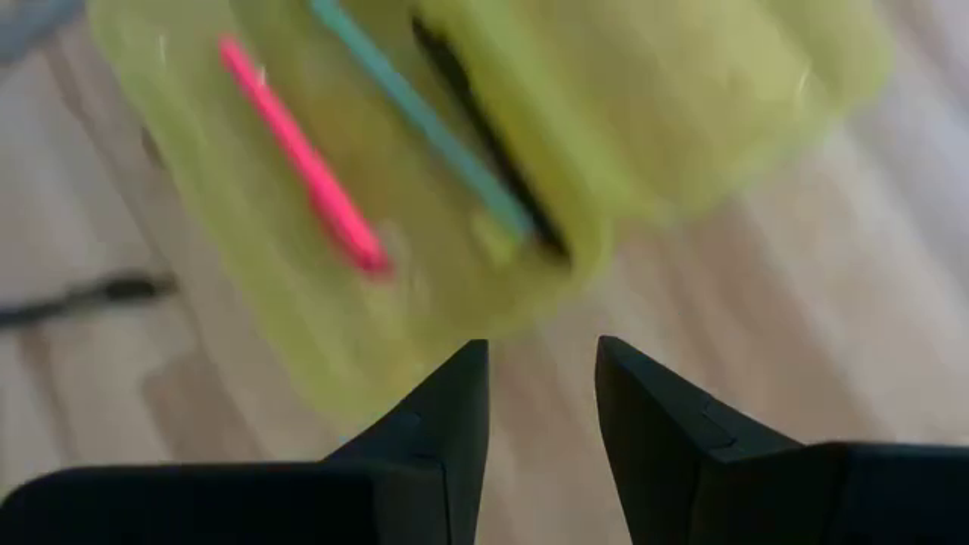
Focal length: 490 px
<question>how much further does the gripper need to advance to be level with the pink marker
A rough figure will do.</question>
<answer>About 6 inches</answer>
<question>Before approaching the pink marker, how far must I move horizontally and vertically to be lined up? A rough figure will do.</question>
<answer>4 inches to the left; 1 inch up</answer>
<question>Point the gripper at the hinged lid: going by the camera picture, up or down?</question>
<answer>Up</answer>
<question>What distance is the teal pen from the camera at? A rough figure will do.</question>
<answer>About 9 inches</answer>
